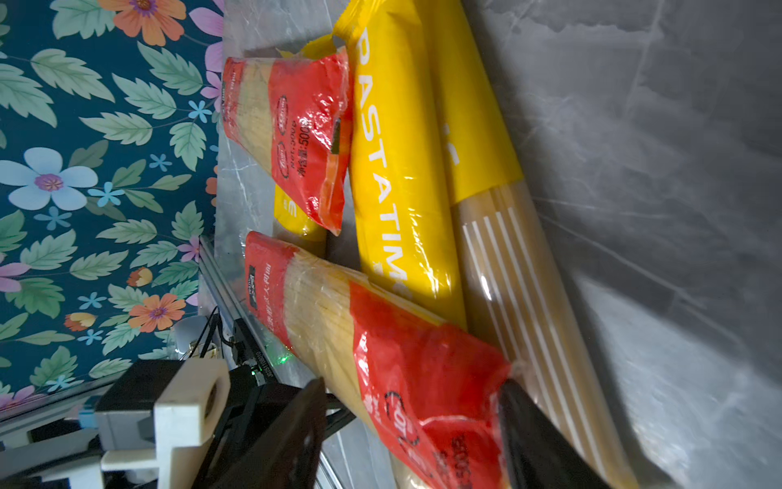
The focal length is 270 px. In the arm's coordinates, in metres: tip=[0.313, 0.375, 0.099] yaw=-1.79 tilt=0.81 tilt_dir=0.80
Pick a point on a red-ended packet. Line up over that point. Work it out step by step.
Red-ended packet: at (286, 99)
Spot straight below the gripper: (414, 385)
Offset right in the image ≈ -0.101 m
Offset up in the image ≈ 0.120 m
Image right, in the arm's axes = (cos(yaw), sin(yaw)) = (cos(-1.79), sin(-1.79)) = (-0.217, -0.976)
Image up, in the arm's axes = (-sin(yaw), cos(yaw)) = (0.976, -0.217)
Move = offset right * image right + offset up * image up = -0.101 * (-0.217, -0.976) + 0.120 * (0.976, -0.217) = (0.139, 0.073) m
New position = tip + move = (0.313, 0.375) + (0.139, 0.073) = (0.452, 0.448) m
Length of the move = sqrt(0.139^2 + 0.073^2) = 0.157 m
Lined up before moving (within 0.02 m)? 0.157 >= 0.02, so no
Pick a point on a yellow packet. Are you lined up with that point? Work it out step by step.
Yellow packet: at (397, 170)
Spot straight below the gripper: (414, 385)
Offset right in the image ≈ -0.029 m
Offset up in the image ≈ 0.076 m
Image right, in the arm's axes = (cos(yaw), sin(yaw)) = (cos(-1.79), sin(-1.79)) = (-0.217, -0.976)
Image up, in the arm's axes = (-sin(yaw), cos(yaw)) = (0.976, -0.217)
Move = offset right * image right + offset up * image up = -0.029 * (-0.217, -0.976) + 0.076 * (0.976, -0.217) = (0.080, 0.012) m
New position = tip + move = (0.313, 0.375) + (0.080, 0.012) = (0.393, 0.387) m
Length of the move = sqrt(0.080^2 + 0.012^2) = 0.081 m
Lined up (within 0.02 m)? 0.081 >= 0.02, so no
